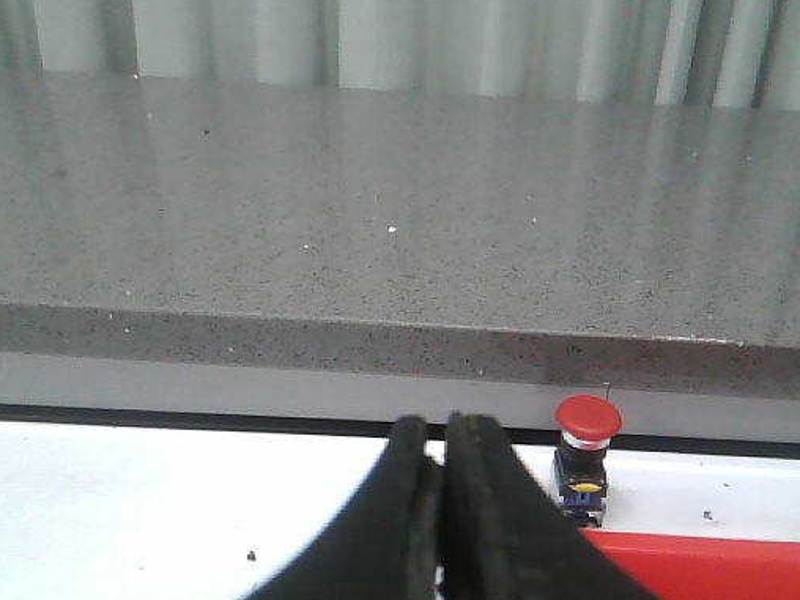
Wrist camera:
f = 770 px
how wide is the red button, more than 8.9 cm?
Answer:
No
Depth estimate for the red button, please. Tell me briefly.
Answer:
Depth: 46 cm.
